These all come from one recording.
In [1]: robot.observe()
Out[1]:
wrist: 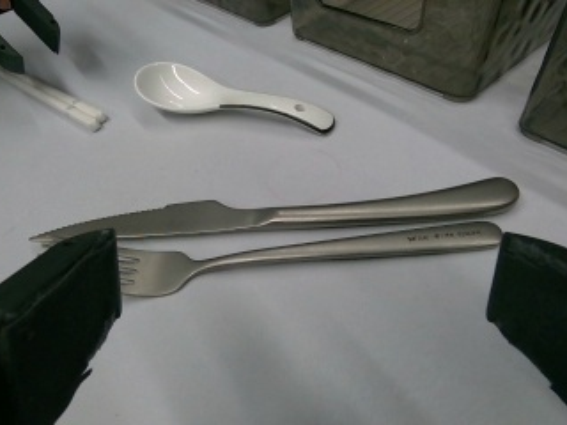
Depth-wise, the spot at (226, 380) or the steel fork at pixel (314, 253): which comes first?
spot at (226, 380)
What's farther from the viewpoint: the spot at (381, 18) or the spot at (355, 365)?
spot at (381, 18)
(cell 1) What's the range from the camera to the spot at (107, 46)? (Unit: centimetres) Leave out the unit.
33.8
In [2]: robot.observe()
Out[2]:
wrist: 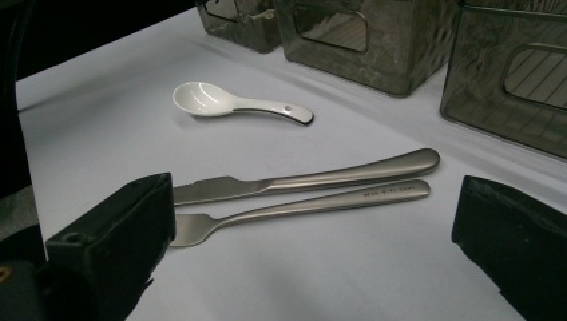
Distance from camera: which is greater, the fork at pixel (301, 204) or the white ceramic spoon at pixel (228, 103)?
white ceramic spoon
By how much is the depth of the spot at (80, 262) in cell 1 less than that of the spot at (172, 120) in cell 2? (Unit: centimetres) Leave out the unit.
21.7
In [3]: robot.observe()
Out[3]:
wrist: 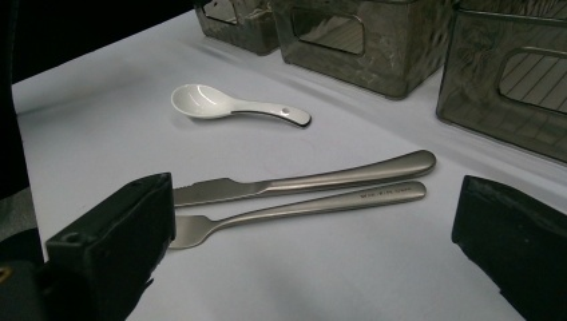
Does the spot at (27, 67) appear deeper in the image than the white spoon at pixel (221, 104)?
Yes.
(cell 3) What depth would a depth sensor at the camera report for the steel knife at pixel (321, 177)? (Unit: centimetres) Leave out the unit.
18.9
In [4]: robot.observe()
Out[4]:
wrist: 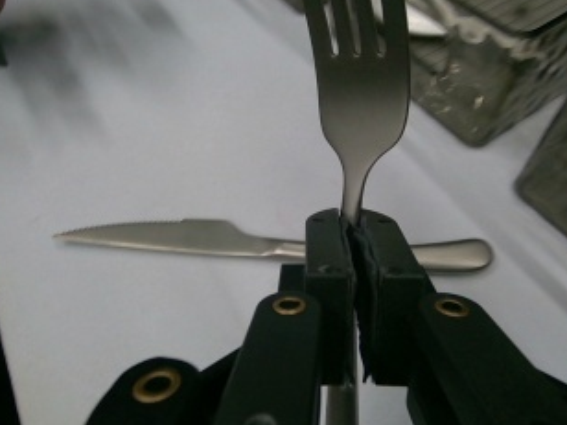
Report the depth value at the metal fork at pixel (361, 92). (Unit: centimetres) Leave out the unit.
8.3
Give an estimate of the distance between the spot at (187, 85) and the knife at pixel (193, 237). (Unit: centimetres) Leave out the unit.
12.9
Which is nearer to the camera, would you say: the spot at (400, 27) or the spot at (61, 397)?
spot at (400, 27)
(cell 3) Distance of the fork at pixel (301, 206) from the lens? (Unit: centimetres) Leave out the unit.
17.7
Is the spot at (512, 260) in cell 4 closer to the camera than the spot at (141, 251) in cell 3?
No.
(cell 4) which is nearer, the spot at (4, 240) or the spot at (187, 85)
spot at (4, 240)
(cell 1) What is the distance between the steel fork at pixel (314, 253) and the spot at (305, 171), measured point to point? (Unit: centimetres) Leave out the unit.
5.3
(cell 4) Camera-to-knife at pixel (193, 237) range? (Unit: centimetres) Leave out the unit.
21.8
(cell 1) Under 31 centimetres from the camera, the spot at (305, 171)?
Yes.
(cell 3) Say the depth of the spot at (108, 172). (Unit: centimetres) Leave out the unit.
24.5
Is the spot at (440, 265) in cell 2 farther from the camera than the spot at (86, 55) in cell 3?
No.
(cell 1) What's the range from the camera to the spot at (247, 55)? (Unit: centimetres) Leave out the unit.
28.9
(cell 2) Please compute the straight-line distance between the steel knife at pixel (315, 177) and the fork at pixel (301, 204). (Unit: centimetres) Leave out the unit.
2.2
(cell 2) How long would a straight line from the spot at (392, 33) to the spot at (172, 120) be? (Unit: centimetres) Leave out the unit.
20.8
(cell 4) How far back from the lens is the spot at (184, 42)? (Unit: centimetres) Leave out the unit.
31.7
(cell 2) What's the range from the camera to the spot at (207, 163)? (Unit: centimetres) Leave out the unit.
22.5
